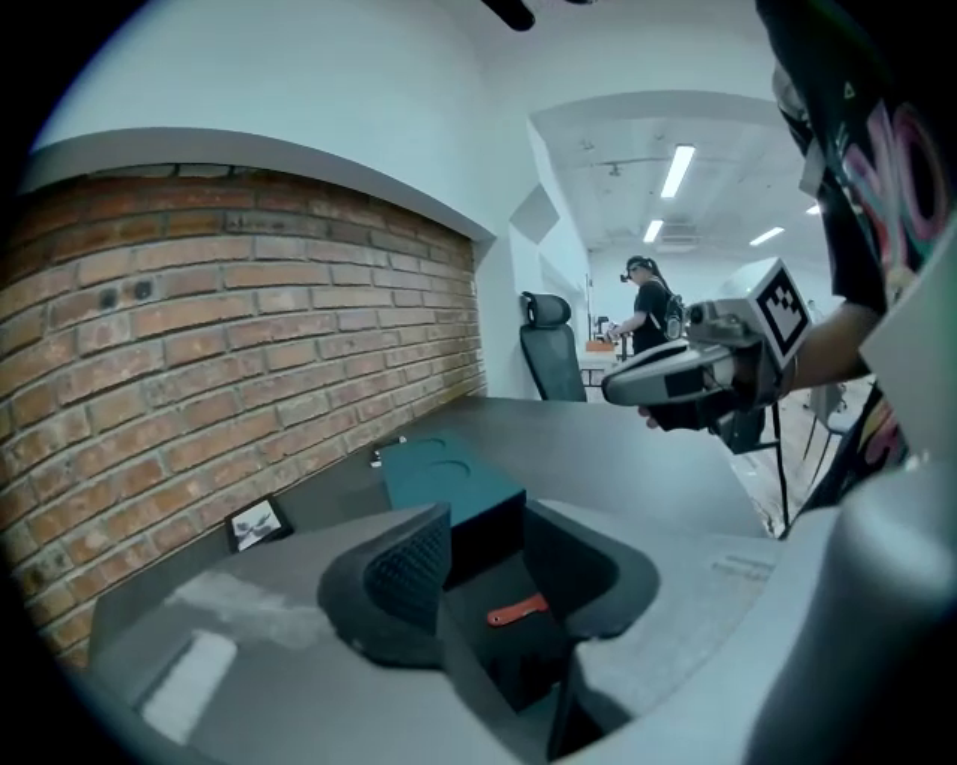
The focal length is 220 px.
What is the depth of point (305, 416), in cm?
40.1
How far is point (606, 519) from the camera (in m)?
0.077
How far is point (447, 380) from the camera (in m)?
0.824
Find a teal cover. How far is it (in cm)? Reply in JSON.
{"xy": [437, 468], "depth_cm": 31.5}
